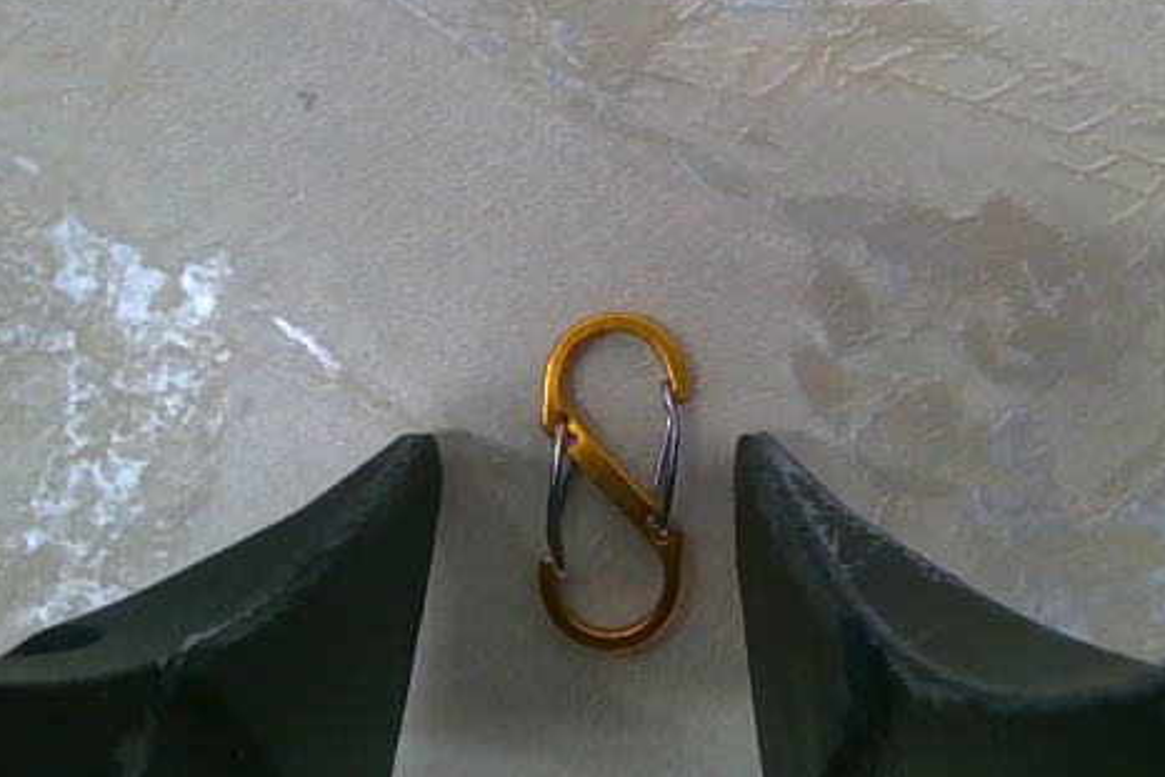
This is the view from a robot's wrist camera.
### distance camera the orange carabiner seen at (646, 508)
It's roughly 0.151 m from the lens.

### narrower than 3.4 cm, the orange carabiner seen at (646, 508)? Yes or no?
Yes

